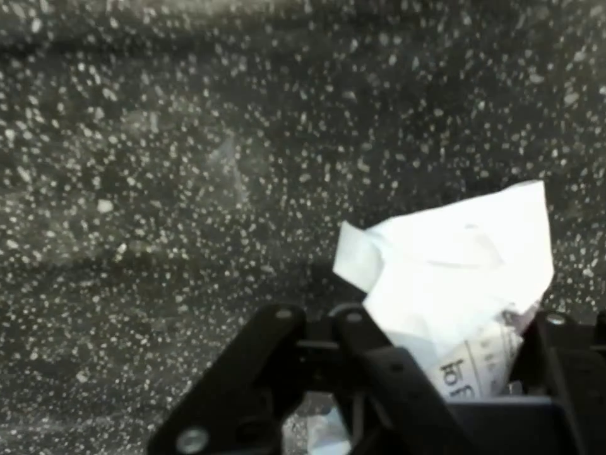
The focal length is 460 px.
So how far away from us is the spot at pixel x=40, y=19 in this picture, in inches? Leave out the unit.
5.4
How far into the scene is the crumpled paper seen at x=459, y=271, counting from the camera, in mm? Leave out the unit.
135
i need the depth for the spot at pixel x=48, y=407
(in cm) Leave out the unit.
20.9
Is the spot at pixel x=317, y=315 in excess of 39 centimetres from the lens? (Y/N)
N
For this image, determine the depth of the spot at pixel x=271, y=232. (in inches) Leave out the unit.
6.2
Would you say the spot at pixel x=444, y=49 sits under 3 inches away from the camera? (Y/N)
N
